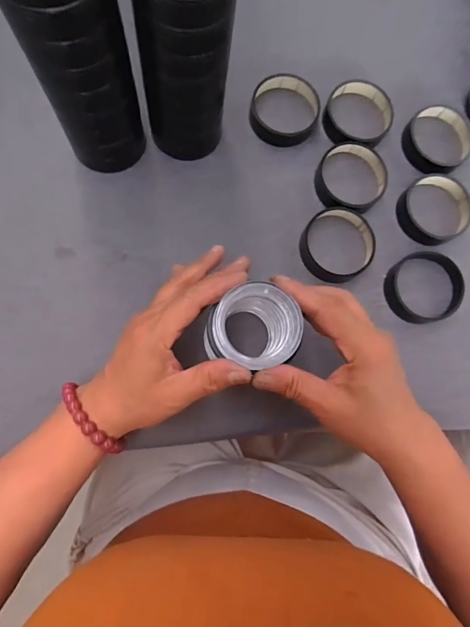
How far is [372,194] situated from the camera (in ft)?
1.258

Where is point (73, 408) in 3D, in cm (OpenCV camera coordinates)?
(-11.4, 6.7, 26.1)

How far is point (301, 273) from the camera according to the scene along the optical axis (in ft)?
1.194

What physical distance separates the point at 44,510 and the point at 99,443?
0.200 ft

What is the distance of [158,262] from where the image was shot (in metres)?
0.352

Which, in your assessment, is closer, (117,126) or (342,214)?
(117,126)

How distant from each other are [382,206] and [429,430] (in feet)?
0.737

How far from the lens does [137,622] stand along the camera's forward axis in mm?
191

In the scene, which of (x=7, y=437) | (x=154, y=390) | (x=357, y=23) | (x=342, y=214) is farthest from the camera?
(x=357, y=23)

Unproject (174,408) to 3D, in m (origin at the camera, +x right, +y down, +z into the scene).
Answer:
(-0.043, 0.066, 0.261)

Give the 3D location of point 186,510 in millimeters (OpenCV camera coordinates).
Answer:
(-45, 180, 339)

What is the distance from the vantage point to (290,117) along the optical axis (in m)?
0.389

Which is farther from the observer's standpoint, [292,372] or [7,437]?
[7,437]

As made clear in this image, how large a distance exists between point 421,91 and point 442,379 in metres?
0.308

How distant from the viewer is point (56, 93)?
0.285 m

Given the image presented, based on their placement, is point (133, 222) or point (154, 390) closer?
point (154, 390)

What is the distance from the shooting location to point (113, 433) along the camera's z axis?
267mm

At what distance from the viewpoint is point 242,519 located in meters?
0.322

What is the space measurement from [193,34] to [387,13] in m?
0.295

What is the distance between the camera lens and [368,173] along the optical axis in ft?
1.277

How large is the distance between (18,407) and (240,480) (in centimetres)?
21.9

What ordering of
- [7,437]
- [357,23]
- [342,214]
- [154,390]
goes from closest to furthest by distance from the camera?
1. [154,390]
2. [7,437]
3. [342,214]
4. [357,23]

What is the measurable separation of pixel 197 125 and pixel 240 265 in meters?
0.148
